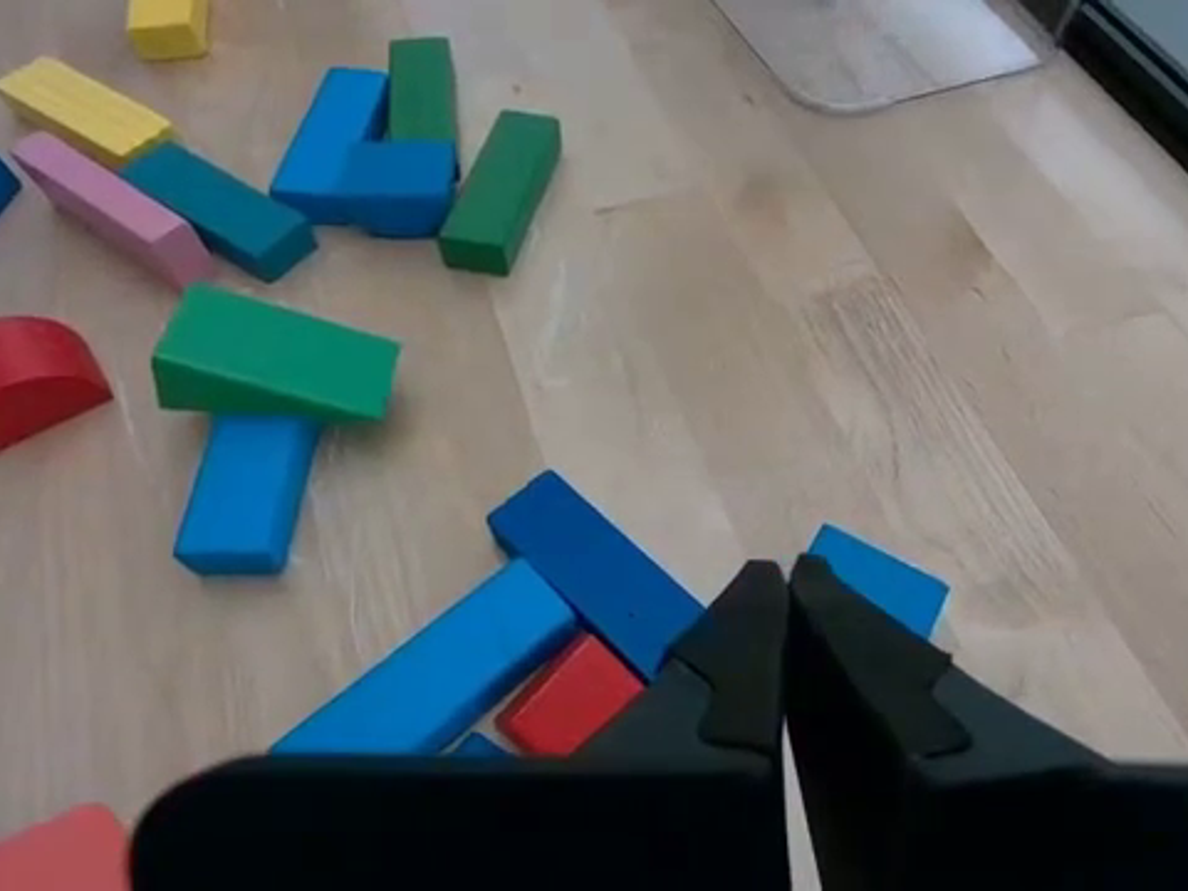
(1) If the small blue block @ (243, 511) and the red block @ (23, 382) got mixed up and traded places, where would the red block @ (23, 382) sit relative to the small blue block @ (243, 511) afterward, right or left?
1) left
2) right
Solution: 2)
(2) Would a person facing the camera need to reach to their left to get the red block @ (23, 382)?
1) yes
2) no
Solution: 2)
